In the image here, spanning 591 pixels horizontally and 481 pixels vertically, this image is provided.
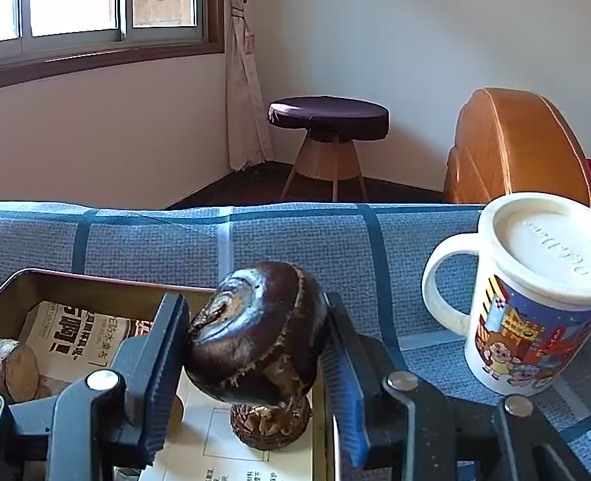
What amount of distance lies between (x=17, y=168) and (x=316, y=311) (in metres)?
1.406

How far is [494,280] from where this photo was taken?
0.190 m

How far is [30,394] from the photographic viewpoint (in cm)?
17.9

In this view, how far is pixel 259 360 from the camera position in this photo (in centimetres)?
8.9

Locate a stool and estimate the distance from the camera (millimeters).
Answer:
(328,136), 1887 millimeters

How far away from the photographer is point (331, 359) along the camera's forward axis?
0.097 m

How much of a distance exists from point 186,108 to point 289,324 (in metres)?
2.015

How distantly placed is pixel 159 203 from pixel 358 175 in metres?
1.032

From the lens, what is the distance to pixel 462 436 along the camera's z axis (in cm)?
7.0

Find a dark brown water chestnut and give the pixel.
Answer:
[254,331]

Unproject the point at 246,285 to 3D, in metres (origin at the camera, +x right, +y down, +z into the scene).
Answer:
(-0.013, 0.012, 0.105)

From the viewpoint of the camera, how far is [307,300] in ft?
0.325

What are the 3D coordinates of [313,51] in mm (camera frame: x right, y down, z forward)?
(128, -1117, 2202)

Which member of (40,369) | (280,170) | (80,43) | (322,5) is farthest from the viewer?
(280,170)

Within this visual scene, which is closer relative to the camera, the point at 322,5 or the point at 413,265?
the point at 413,265

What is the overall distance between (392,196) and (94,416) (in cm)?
231.4

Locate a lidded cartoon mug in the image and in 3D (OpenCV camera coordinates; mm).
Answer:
(537, 299), at (117, 31, 167)

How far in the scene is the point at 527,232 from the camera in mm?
205

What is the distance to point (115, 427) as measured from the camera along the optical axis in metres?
0.066

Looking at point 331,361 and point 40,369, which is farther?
point 40,369
